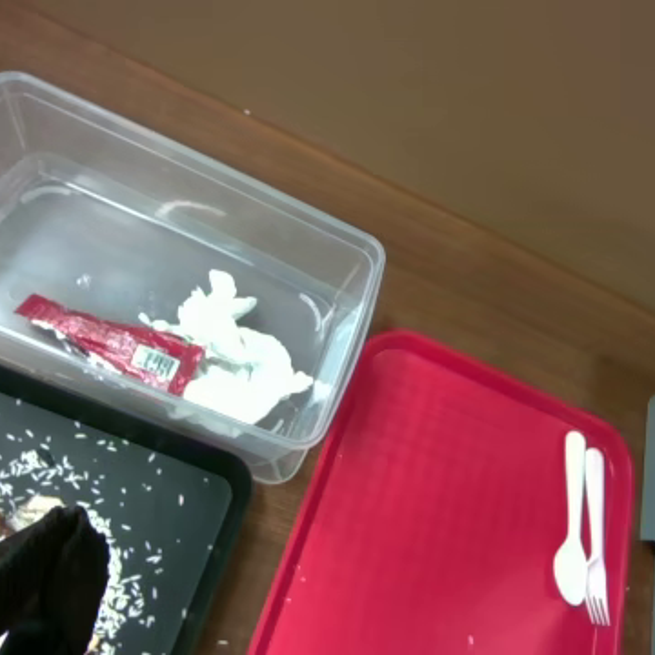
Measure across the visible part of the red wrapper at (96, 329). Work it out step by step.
True size ≈ 13.5 cm
Endpoints: (28, 297), (191, 374)
Apparent size = √((191 - 28)² + (374 - 297)²) = 180 px
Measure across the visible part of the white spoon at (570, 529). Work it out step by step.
True size ≈ 15.5 cm
Endpoints: (570, 432), (570, 604)
Apparent size = 604 - 432 = 172 px
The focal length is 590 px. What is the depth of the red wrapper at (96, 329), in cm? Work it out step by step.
Distance = focal length × true size / apparent size = 590 × 13.5 / 180 = 44.2 cm
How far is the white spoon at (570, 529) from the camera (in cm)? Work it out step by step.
Distance = focal length × true size / apparent size = 590 × 15.5 / 172 = 53.2 cm
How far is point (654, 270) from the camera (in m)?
0.656
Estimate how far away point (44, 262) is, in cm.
47.8
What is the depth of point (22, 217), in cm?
48.8
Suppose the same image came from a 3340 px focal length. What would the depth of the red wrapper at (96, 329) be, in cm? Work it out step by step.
Distance = focal length × true size / apparent size = 3340 × 13.5 / 180 = 250.5 cm
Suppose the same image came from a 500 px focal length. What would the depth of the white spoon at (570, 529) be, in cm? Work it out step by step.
Distance = focal length × true size / apparent size = 500 × 15.5 / 172 = 45.1 cm
